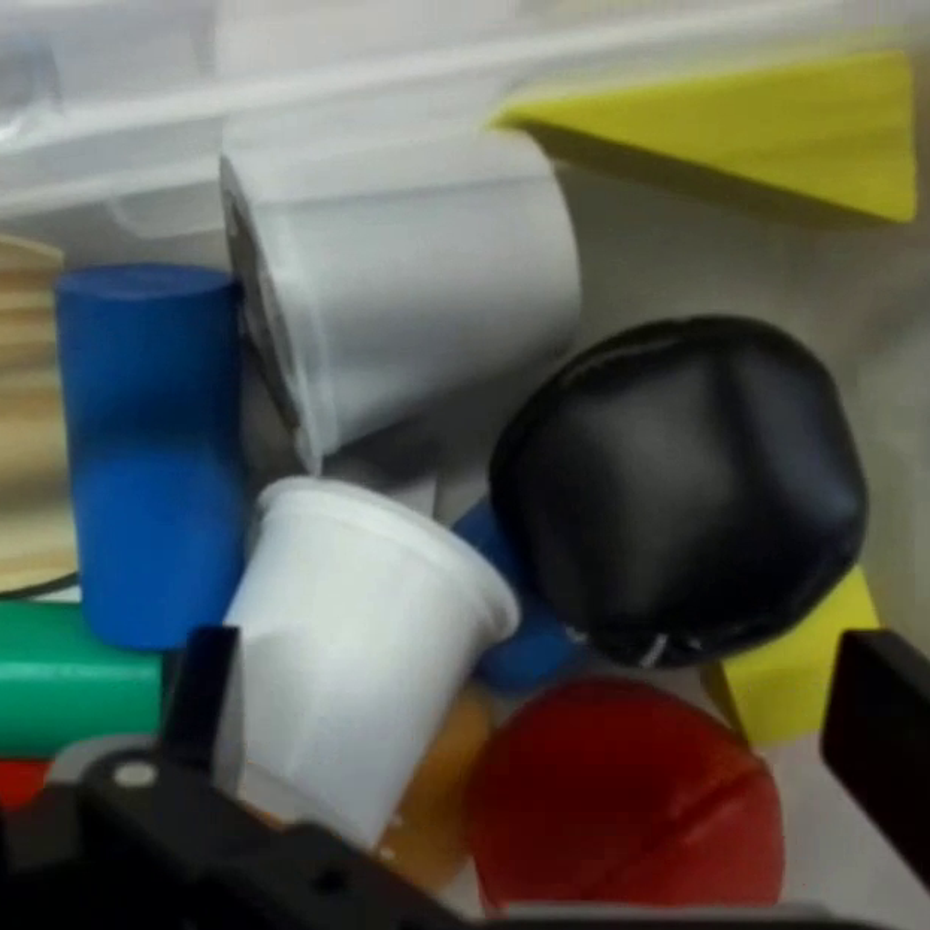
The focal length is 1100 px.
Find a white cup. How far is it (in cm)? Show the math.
Pixel: (356, 659)
Edges: (233, 597), (443, 723)
Apparent span = sqrt((443 - 233)^2 + (723 - 597)^2) = 245 px
True span: about 3.9 cm
Depth = focal length * true span / apparent span = 1100 * 3.9 / 245 = 17.5 cm
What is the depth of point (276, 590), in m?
0.171
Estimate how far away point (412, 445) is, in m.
0.194
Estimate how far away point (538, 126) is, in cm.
17.0
